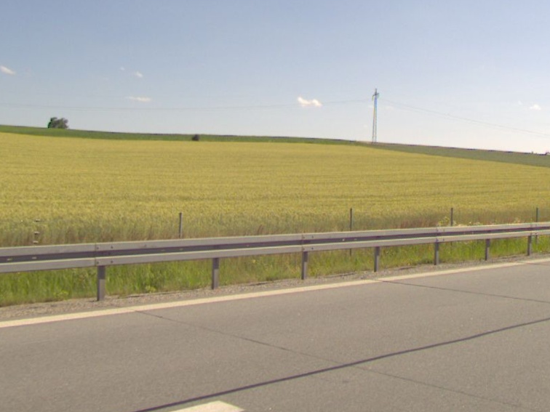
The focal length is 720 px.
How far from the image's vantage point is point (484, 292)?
10819mm

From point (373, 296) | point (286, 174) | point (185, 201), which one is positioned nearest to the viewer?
point (373, 296)

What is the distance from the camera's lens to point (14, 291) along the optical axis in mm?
10997

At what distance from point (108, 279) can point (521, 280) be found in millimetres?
6917

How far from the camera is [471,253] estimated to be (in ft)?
63.6

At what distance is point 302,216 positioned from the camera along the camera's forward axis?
3601 cm

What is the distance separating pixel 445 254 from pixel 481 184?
5381cm

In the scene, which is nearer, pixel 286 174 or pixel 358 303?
pixel 358 303

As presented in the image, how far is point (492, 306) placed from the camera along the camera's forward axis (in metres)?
9.51

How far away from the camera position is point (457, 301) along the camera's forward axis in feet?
32.6

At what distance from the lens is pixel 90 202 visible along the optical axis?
34.0 metres

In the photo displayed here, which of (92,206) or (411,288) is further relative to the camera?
(92,206)

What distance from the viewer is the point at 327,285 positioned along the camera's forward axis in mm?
11394

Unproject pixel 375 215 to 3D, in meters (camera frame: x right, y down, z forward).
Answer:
(5.33, 0.50, 38.94)

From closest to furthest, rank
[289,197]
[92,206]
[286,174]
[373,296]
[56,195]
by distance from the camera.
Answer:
1. [373,296]
2. [92,206]
3. [56,195]
4. [289,197]
5. [286,174]

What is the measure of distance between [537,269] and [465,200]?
3743 cm

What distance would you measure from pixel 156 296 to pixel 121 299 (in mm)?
515

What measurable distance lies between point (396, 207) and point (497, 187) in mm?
25015

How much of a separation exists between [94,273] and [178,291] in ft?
5.52

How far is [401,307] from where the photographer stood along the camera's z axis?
9.35 meters

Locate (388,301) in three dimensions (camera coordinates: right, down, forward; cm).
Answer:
(153, 125, 988)

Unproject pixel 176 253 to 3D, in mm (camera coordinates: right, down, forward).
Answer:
(-1470, 686, 10689)

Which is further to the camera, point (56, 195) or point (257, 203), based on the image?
point (257, 203)
